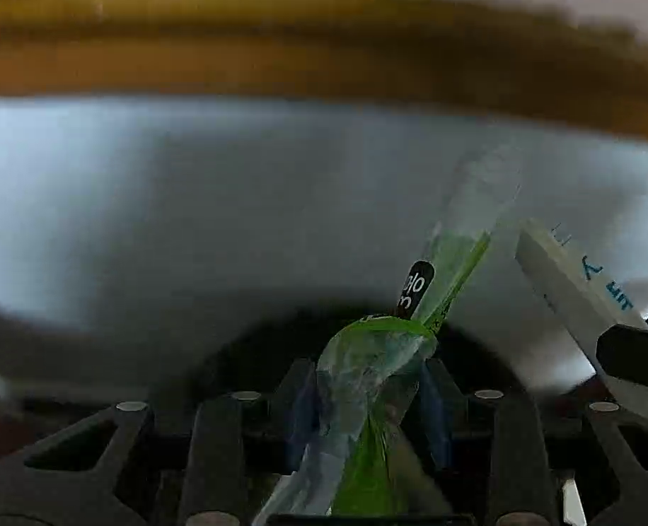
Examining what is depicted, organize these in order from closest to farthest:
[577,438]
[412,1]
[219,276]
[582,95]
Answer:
[577,438], [412,1], [582,95], [219,276]

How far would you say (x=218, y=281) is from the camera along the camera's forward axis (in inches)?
14.77

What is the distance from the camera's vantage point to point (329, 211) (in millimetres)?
314

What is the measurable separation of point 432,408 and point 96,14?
0.155 metres

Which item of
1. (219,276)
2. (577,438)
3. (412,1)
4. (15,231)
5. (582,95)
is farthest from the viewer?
(219,276)

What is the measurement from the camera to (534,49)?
0.174m

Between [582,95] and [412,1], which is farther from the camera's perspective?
[582,95]

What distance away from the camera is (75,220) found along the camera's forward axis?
0.303m

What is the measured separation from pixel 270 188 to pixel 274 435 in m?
0.211

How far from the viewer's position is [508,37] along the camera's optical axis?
17.0cm

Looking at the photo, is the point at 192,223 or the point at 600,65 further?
the point at 192,223

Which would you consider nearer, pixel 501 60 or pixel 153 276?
pixel 501 60

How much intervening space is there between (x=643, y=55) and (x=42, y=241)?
1.159ft

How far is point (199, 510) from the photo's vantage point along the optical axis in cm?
6.5

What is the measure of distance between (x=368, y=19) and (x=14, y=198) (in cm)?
23.6

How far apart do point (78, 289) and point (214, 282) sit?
0.109 meters

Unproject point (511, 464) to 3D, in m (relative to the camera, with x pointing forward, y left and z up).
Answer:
(0.073, -0.028, -0.031)

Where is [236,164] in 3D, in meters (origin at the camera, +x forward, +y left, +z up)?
(0.272, 0.046, 0.051)

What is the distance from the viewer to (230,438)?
0.277 feet

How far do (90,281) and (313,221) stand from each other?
17.6cm

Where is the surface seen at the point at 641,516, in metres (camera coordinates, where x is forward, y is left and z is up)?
(0.054, -0.040, -0.034)

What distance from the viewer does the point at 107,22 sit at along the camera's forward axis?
0.502 feet

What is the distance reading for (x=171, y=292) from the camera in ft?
1.258
